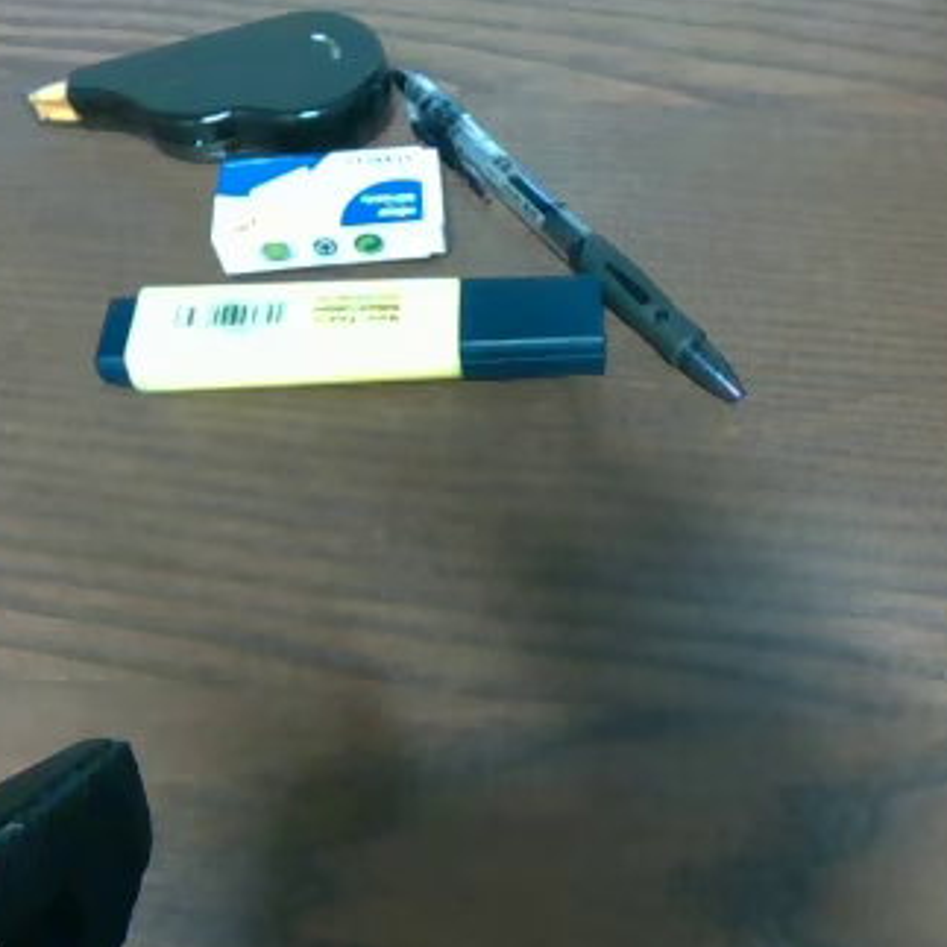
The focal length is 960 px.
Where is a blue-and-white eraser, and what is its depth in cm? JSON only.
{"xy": [318, 209], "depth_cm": 23.3}
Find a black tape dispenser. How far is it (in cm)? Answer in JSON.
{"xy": [271, 86], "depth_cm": 25.3}
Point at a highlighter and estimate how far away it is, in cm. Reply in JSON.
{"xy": [279, 335], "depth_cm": 21.5}
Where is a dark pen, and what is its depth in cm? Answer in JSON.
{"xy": [447, 130], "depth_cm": 26.0}
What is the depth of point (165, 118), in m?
0.251
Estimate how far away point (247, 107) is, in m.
0.250
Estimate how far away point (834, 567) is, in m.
0.206
